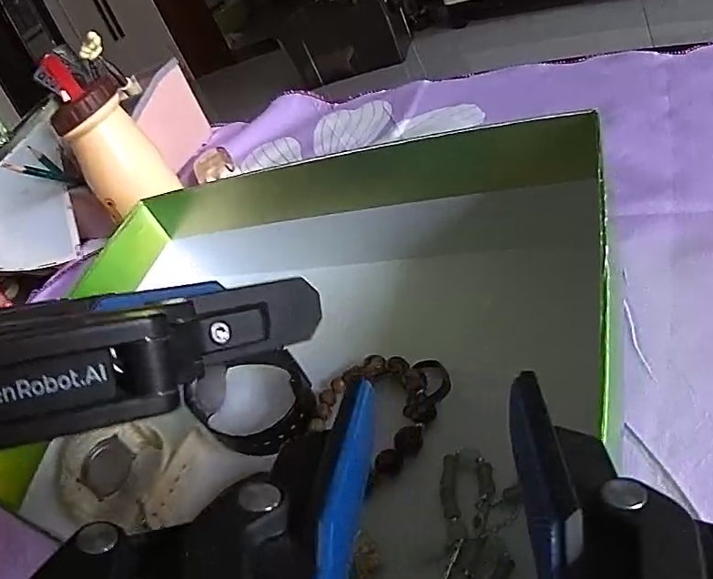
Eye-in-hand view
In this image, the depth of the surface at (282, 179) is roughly 285 mm.
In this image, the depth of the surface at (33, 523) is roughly 230 mm.
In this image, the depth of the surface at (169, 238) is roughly 354 mm.
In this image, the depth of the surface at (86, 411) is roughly 92 mm.
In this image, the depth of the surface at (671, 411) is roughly 182 mm.
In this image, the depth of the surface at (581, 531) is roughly 73 mm.
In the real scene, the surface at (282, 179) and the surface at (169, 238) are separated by 112 mm, point to point.
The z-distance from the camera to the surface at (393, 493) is 210 mm.
